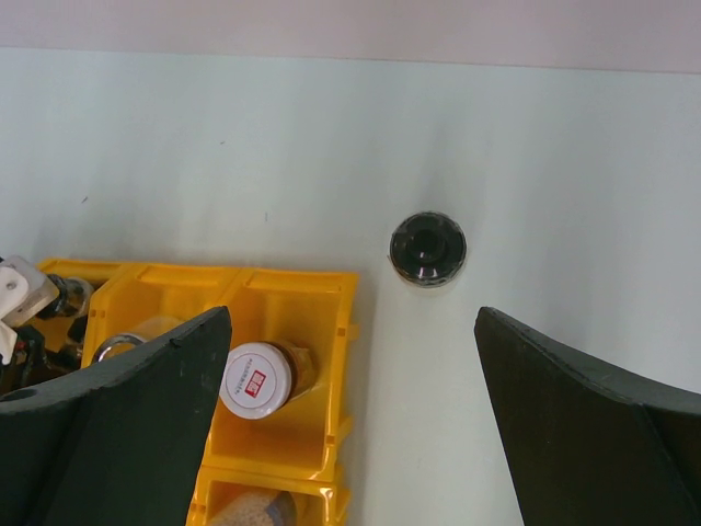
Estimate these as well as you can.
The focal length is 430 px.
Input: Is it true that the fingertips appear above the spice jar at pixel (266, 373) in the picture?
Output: yes
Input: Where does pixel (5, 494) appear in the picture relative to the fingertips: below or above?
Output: below
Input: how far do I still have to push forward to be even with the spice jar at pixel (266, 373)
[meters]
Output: 0.068
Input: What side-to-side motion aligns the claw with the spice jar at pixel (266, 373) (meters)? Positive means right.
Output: -0.070
